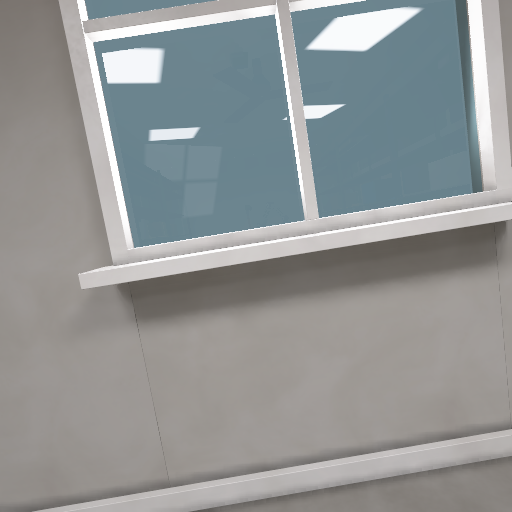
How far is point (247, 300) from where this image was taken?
1211mm

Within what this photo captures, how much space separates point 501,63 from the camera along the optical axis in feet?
3.469

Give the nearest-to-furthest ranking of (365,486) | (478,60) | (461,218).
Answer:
(461,218) → (478,60) → (365,486)

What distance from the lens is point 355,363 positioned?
1248 mm

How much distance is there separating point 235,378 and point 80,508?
2.541 feet

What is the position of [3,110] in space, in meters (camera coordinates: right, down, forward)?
(-0.914, -0.527, 1.121)

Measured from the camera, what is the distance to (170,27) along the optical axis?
105.4 cm

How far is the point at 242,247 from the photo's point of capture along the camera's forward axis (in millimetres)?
973

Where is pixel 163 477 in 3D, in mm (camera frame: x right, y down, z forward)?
(-380, 909, 1270)

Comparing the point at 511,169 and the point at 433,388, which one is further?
the point at 433,388

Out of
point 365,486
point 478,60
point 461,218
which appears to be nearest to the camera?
point 461,218

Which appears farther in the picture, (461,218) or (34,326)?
(34,326)

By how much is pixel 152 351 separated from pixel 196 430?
373 millimetres

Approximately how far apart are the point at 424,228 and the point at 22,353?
1.534m

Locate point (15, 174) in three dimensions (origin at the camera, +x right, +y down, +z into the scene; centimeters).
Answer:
(-88.8, -30.1, 114.3)

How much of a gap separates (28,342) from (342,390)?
49.37 inches

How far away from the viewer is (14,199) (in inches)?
45.31

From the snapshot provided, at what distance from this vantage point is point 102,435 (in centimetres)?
124.6

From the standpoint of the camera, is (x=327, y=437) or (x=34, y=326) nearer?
(x=34, y=326)

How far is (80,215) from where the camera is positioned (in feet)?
3.815

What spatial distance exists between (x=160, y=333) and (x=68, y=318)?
35.7cm

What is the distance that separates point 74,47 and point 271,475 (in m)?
1.688

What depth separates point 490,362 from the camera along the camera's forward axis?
1264mm
